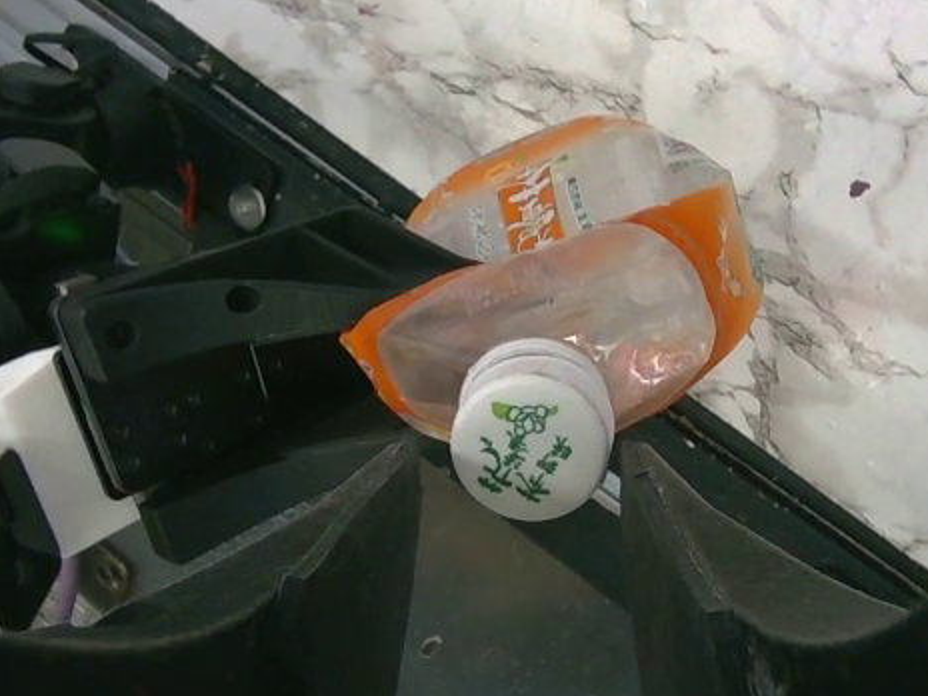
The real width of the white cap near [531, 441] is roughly 0.029 metres.
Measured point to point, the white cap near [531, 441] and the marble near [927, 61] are 0.311 metres apart.
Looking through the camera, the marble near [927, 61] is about 0.352 metres away.
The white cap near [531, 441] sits 0.141 metres from the camera.
